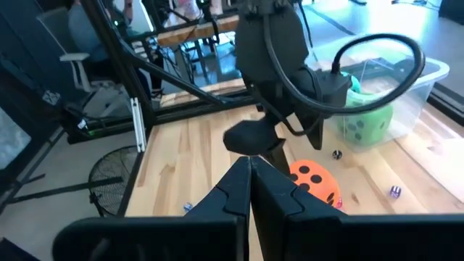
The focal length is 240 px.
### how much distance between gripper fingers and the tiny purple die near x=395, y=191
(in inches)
15.8in

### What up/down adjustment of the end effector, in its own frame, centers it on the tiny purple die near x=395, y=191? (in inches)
down 7.2in

